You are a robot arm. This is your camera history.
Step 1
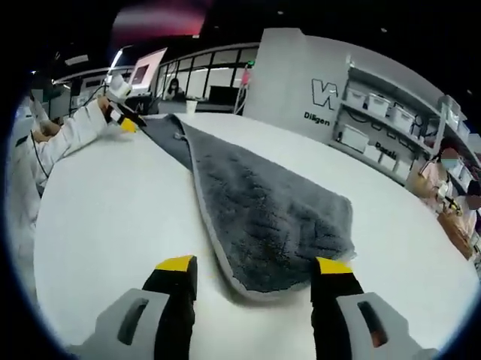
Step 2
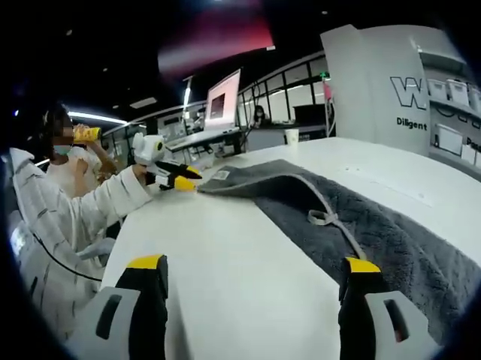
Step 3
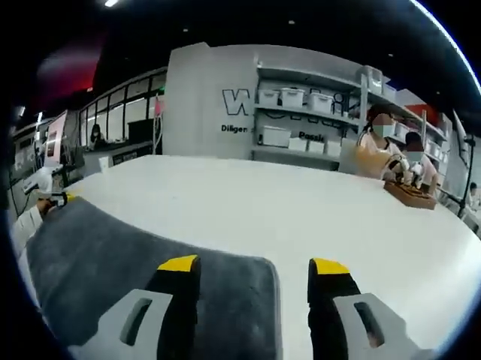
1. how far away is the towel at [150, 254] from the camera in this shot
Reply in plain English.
From the lens, the towel at [150, 254] is about 21.8 centimeters away.
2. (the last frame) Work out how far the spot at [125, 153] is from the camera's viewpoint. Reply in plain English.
The camera is separated from the spot at [125, 153] by 191.5 centimeters.
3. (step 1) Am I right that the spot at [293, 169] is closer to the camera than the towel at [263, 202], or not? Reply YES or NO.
NO.
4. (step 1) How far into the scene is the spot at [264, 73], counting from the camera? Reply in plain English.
The depth of the spot at [264, 73] is 237.4 centimeters.
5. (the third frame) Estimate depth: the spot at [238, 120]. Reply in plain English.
The spot at [238, 120] sits 249.0 centimeters from the camera.
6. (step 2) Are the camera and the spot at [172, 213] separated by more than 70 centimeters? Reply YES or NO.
NO.
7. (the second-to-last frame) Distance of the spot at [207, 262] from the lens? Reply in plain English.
The range from the camera to the spot at [207, 262] is 18.1 centimeters.
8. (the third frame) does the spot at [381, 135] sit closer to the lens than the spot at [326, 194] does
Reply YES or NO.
NO.
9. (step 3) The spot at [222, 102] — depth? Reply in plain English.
The spot at [222, 102] has a depth from the camera of 239.9 centimeters.
